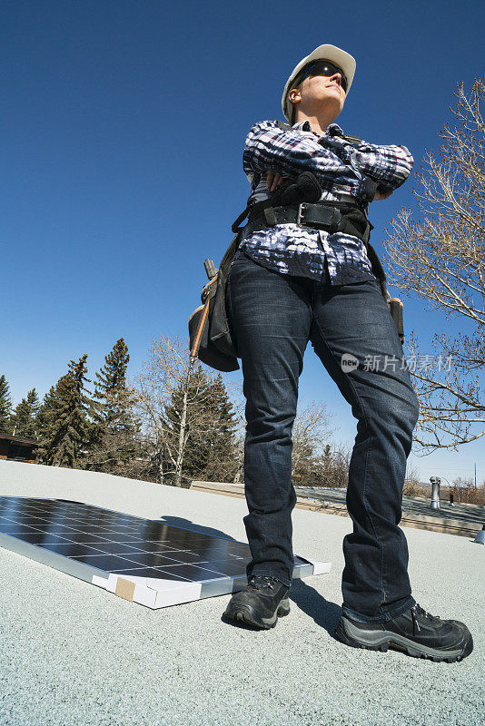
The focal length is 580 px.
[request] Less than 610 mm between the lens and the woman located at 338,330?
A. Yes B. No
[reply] B
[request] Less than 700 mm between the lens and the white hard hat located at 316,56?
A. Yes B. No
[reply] B
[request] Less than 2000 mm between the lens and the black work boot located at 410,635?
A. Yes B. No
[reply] A
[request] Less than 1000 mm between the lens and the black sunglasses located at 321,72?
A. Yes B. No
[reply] B
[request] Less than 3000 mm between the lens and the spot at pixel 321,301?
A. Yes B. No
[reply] A
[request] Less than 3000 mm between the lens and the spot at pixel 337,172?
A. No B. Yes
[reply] B
